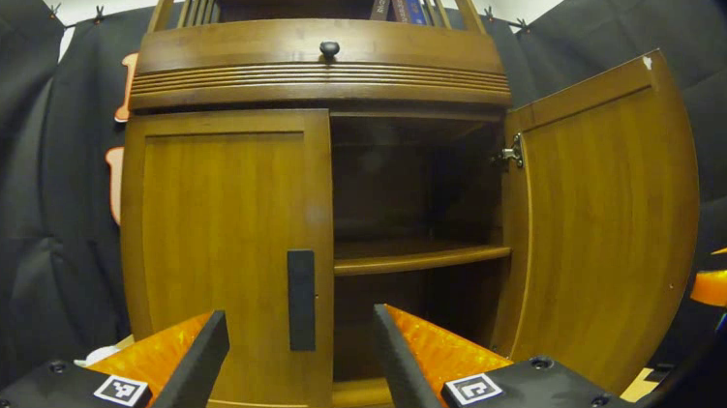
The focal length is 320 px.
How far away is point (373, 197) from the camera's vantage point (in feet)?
2.40

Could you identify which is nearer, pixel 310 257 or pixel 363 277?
pixel 310 257

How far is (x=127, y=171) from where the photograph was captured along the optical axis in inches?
12.20

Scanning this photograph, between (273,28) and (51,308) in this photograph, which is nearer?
(273,28)

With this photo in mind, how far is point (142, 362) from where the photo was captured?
0.08 m

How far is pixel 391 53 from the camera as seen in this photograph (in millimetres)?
381

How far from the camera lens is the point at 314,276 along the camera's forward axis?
0.34 m

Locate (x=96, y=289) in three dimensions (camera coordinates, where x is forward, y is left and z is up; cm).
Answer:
(72.8, 87.6, -37.6)

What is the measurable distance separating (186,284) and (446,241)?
46.1cm

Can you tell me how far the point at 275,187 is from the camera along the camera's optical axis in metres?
0.36

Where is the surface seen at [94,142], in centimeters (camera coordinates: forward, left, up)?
(70.2, 86.1, 20.9)

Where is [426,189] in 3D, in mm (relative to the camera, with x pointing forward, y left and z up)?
(759, -158, 37)

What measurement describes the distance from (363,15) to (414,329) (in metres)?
0.92

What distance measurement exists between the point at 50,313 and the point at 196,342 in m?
1.05

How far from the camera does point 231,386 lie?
35.5cm

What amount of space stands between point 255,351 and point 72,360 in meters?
0.91

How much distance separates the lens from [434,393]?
0.08 meters

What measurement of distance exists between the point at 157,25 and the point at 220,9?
470mm

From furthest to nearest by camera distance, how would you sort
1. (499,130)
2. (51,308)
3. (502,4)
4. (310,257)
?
(502,4)
(51,308)
(499,130)
(310,257)

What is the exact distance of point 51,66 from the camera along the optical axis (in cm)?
56.6

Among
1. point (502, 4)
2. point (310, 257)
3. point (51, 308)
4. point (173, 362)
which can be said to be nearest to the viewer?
point (173, 362)

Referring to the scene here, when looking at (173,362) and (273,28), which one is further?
(273,28)

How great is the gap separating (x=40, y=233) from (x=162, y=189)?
780 mm
